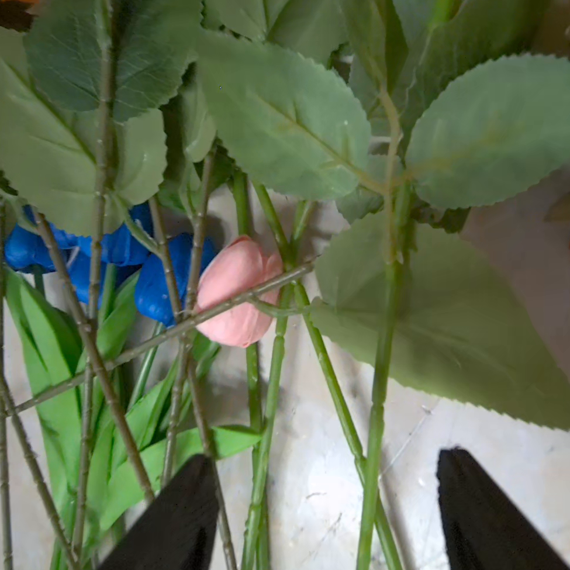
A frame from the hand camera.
Lateral shift needed to align the end effector with the pink tulip near (x=232, y=267) in centimeters? Reply in plain English.
Roughly 3.8 cm to the left for the pink tulip near (x=232, y=267).

distance from camera to the pink tulip near (x=232, y=267) in centimeters? Tell me briefly.
The pink tulip near (x=232, y=267) sits about 15.9 cm away.

up or down, tool frame, gripper line to the pink tulip near (x=232, y=267), how far
[centimeters] Tell me briefly.
Go 1.4 cm up.

